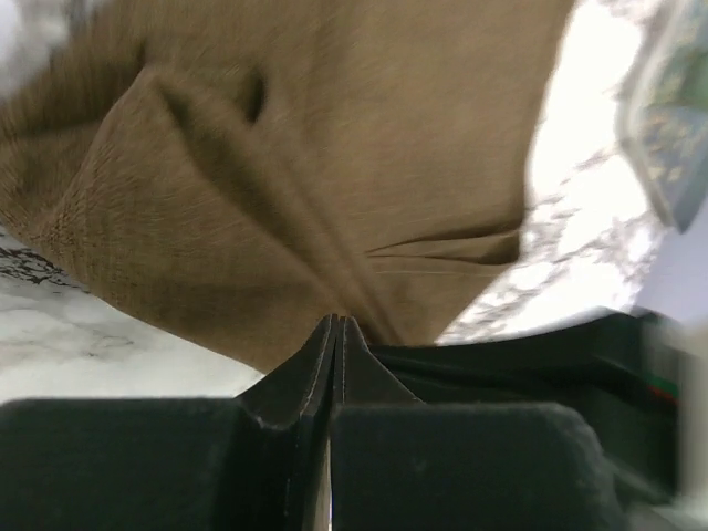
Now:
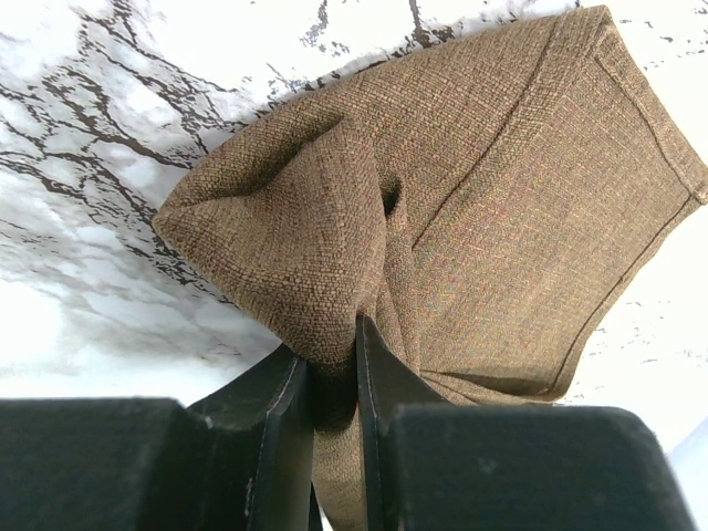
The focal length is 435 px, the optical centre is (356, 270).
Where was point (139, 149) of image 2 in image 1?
out of view
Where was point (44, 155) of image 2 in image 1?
out of view
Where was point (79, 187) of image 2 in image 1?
out of view
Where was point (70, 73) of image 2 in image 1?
out of view
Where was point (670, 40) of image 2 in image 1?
out of view
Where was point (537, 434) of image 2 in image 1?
on the gripper
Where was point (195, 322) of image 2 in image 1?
[67, 320]
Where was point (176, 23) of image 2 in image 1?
out of view
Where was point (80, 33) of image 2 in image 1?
out of view
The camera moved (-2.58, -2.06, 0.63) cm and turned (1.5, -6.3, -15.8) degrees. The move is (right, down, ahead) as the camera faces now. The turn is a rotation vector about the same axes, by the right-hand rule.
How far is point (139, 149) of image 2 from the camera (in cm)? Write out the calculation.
In image 1: out of view, so can't triangulate
Estimated depth ≈ 10.4 cm
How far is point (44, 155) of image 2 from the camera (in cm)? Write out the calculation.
In image 1: out of view, so can't triangulate
Estimated depth ≈ 9.6 cm
